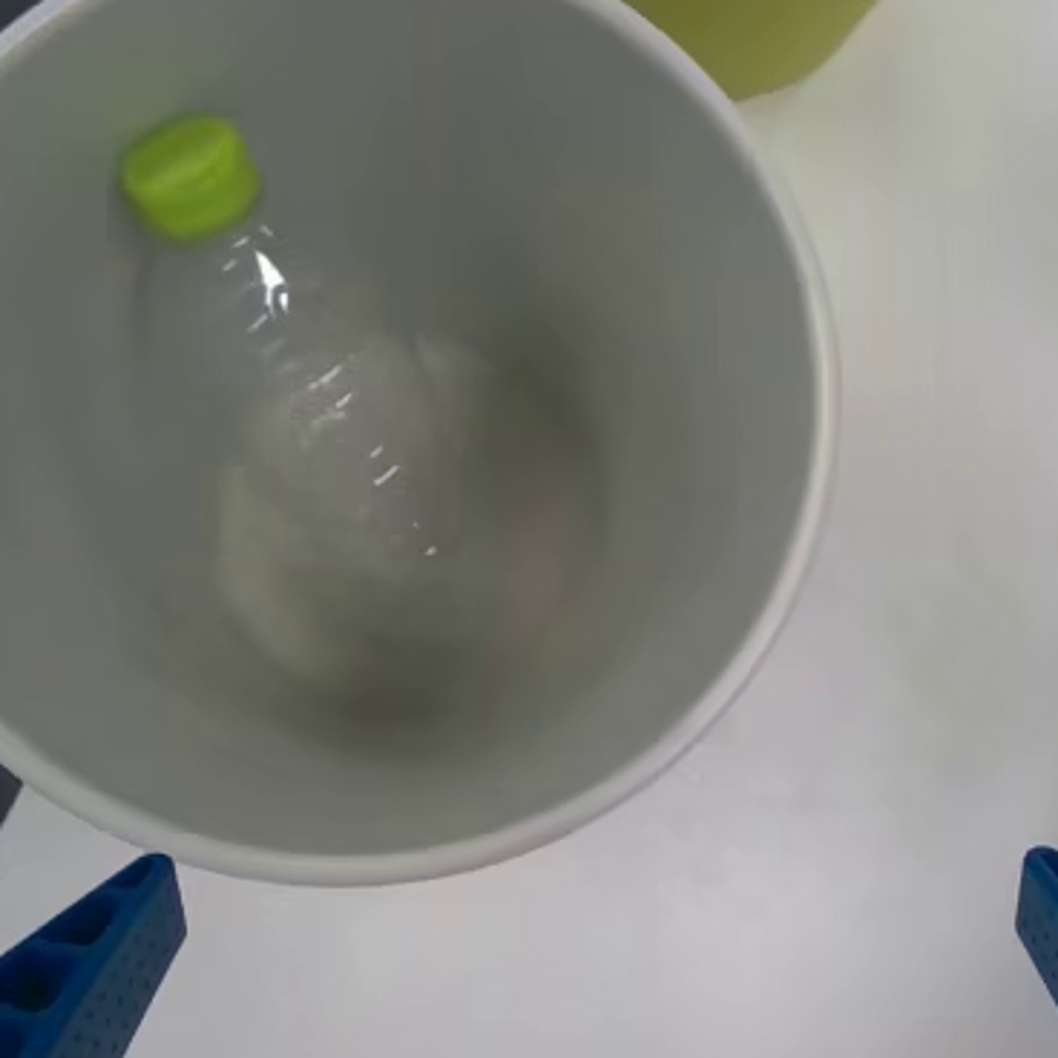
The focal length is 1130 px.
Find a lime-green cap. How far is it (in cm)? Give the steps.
Position in the image: (188, 176)
Endpoints: (132, 208), (247, 150)
Apparent span = √((247 - 132)² + (208 - 150)²) = 129 px
Physical span ≈ 3.3 cm
Depth = focal length · physical span / apparent span = 1130 · 3.3 / 129 = 28.9 cm
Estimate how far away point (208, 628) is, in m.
0.402
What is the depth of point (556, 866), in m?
0.455
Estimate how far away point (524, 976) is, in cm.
44.9
